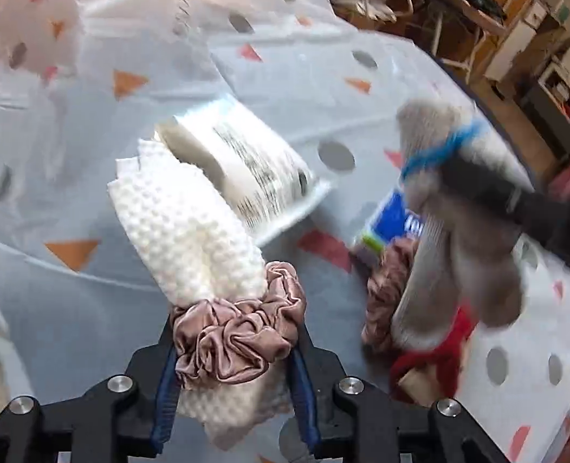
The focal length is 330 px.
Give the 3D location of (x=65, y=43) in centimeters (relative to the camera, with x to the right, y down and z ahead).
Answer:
(-16.7, -15.3, 19.0)

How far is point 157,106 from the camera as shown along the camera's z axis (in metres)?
0.23

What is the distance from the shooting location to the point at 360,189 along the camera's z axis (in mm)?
252

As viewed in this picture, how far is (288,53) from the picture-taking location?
0.31 m

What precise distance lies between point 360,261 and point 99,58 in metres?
0.24

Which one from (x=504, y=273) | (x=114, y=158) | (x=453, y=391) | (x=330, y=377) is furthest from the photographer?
(x=114, y=158)

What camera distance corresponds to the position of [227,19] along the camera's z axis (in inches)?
11.72

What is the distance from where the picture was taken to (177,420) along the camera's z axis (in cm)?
14.6

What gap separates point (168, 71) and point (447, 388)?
303 millimetres

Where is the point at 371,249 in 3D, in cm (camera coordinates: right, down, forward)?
(5.5, 1.1, 20.3)

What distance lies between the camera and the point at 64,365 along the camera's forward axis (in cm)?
13.9

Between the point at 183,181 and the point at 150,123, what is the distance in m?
0.13

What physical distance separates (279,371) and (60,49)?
0.28 metres

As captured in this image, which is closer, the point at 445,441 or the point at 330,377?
the point at 445,441

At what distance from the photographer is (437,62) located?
424 mm

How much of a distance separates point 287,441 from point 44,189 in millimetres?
212

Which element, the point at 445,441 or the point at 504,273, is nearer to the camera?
the point at 445,441

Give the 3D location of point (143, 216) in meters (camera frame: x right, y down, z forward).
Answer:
(-0.049, -0.005, 0.108)

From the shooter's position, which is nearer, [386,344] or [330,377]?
[330,377]

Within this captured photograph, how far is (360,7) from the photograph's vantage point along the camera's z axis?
0.70 metres

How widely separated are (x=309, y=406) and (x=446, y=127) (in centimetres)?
12.1

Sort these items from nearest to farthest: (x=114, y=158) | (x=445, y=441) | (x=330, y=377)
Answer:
1. (x=445, y=441)
2. (x=330, y=377)
3. (x=114, y=158)

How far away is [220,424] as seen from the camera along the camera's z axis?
0.321 feet
